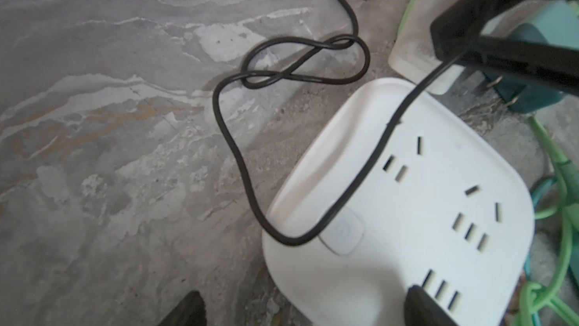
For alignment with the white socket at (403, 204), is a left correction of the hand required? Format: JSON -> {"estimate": false}
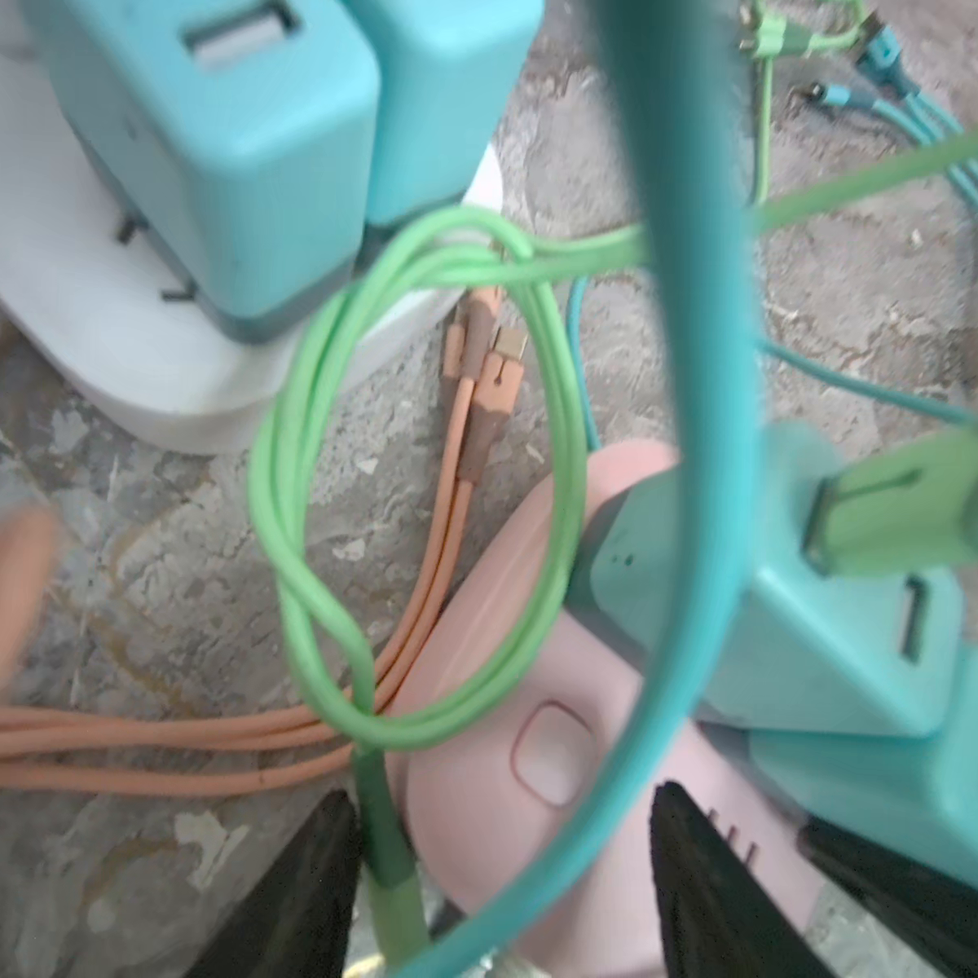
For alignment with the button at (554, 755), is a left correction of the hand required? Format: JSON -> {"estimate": false}
